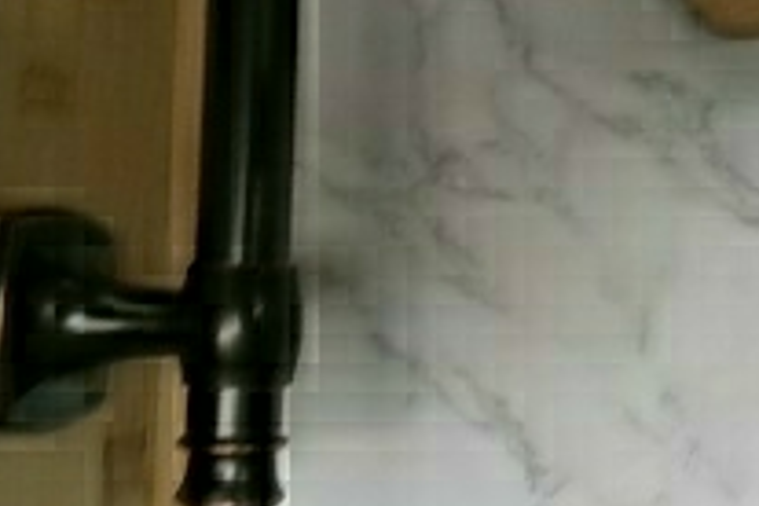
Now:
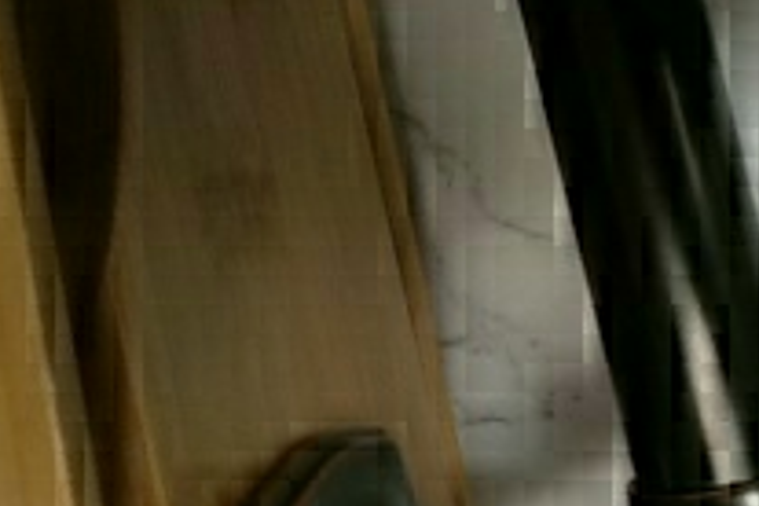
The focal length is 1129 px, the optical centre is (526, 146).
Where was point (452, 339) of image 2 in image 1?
hidden
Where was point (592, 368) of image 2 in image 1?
[308, 251]
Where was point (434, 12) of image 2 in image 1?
hidden
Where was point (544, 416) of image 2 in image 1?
hidden
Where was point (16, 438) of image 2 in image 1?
out of view
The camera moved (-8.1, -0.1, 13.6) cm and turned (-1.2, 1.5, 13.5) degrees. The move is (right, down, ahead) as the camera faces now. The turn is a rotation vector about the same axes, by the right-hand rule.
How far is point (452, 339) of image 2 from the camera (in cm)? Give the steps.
In image 1: hidden, so can't triangulate
Depth by eye: about 22.3 cm
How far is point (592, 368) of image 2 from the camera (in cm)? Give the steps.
In image 1: (308, 251)
Lens distortion: small
Without the rotation = (308, 251) rotated by (1.2, -1.5, -13.5) degrees = (306, 279)
Disparity in x = 306 - 592 = -286 px
Pixels from centre = 306 - 526 = -220 px
Depth = (focal length * move right - pixels from centre * move ahead) / disparity = (1129 * (-8.1) - (-220) * 13.6) / (-286) = (-9144.9 - (-2992)) / (-286) = -6152.9 / (-286) = 21.5 cm
